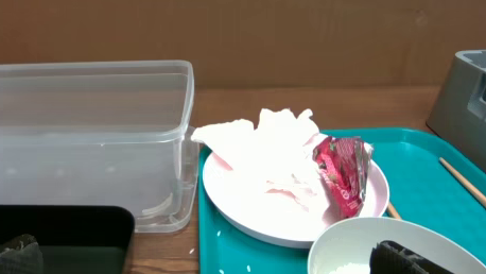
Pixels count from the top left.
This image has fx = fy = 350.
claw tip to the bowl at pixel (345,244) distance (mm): 211
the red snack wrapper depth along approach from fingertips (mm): 252
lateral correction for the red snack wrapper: right
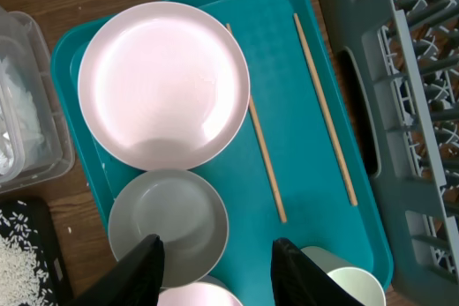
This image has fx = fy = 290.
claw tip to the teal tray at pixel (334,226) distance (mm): 296
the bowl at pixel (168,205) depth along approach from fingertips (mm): 196
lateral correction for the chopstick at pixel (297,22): right
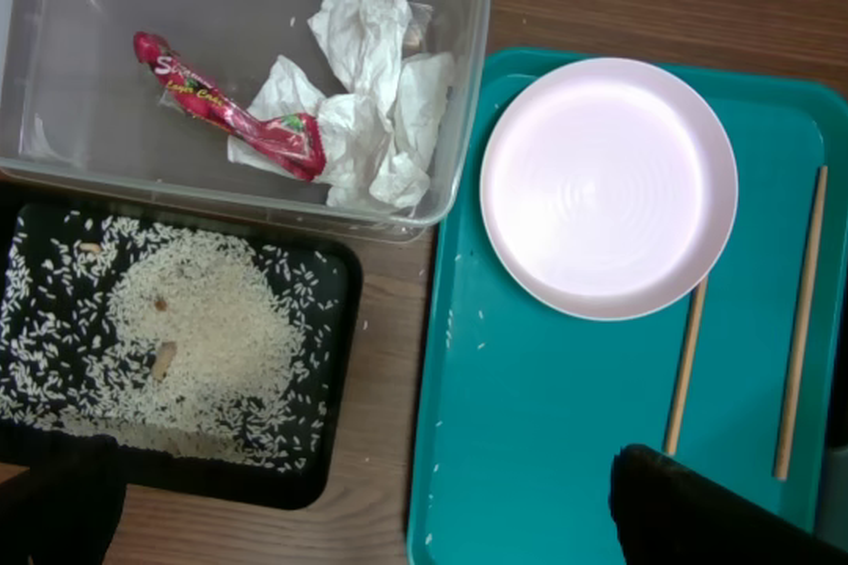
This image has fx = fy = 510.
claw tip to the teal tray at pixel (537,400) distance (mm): 321
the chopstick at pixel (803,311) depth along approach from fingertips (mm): 267
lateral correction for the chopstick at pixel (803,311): right
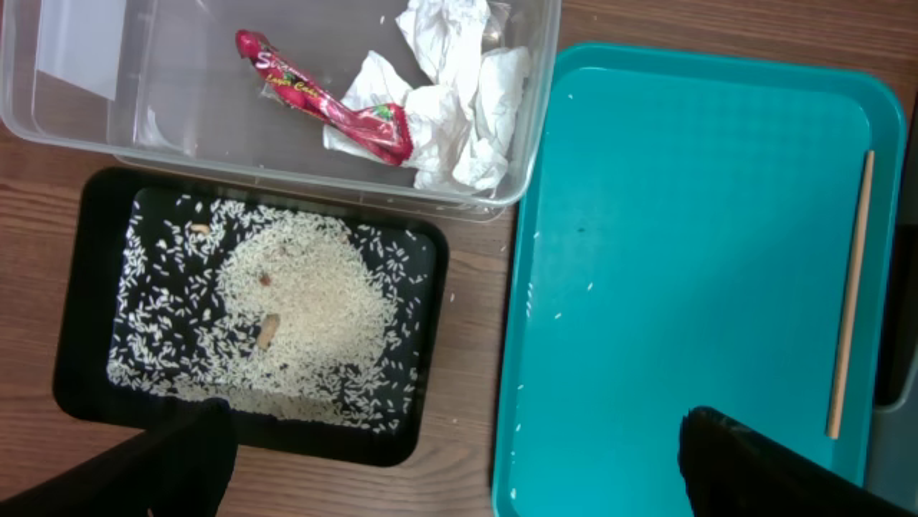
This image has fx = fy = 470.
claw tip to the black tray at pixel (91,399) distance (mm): 411
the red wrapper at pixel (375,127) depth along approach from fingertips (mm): 277
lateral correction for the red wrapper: left
